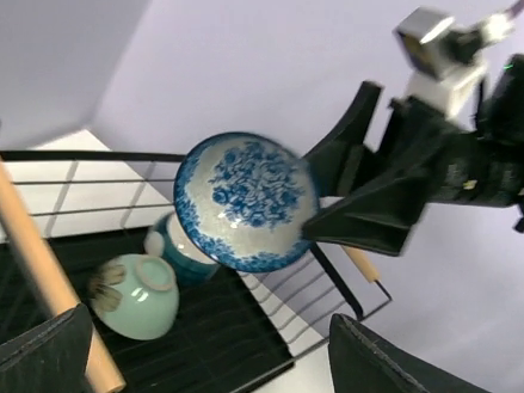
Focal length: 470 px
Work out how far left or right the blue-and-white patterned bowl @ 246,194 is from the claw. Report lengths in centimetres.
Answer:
1.8 to the right
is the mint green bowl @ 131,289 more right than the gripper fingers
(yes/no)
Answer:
no
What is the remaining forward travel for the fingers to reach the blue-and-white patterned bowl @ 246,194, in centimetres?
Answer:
18.1
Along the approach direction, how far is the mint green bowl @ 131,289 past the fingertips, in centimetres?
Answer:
24.6
